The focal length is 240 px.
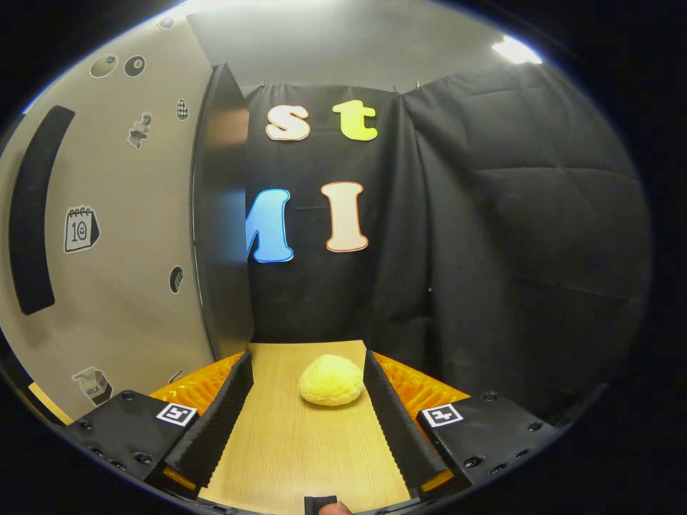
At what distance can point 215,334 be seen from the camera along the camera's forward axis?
351 mm

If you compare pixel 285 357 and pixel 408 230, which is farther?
pixel 408 230

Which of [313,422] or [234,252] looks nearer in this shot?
[313,422]

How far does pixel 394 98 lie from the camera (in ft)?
3.24

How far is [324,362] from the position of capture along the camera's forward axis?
524 millimetres

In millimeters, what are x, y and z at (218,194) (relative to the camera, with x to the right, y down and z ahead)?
(-255, -152, 408)

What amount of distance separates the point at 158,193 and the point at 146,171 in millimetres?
44

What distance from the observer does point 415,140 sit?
94.2cm

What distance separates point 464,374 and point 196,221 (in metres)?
1.02

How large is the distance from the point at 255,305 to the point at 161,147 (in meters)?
0.73

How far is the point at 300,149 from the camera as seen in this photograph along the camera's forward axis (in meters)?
0.86

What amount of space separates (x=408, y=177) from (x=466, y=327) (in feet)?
2.43

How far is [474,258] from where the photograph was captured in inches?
29.12

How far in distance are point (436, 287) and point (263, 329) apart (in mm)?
727

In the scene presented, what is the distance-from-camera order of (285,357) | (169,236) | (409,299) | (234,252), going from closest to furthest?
(169,236)
(234,252)
(285,357)
(409,299)

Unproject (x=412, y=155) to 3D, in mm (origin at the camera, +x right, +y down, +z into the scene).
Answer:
(340, -538, 948)

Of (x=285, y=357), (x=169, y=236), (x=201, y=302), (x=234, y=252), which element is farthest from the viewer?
(x=285, y=357)

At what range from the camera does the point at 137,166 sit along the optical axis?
167mm

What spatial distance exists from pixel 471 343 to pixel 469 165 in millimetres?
750

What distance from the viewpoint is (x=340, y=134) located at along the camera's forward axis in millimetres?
917

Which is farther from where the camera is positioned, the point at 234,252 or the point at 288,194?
the point at 288,194

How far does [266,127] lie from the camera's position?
810mm

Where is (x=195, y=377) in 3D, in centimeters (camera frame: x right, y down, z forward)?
(-7.7, 7.5, 8.9)
